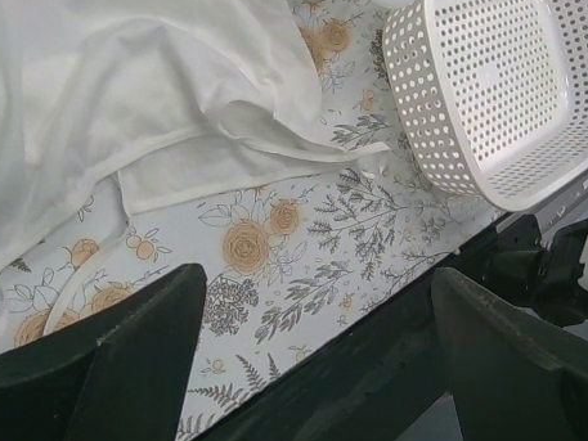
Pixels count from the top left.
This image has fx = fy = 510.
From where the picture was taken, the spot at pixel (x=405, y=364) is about 484 mm away.
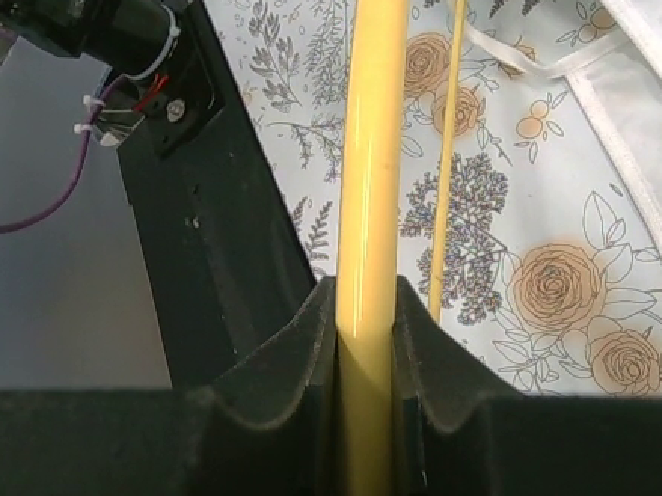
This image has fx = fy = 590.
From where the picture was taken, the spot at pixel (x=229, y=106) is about 426 mm away.
